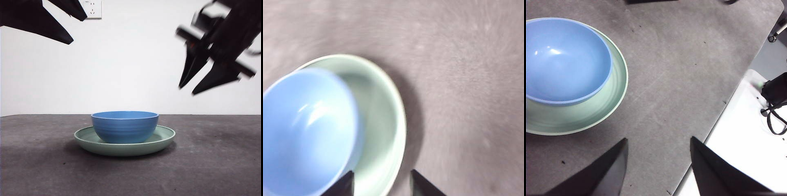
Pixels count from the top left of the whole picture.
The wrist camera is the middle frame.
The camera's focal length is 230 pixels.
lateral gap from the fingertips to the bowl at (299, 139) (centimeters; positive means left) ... 9.9
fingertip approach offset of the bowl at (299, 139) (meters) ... 0.150
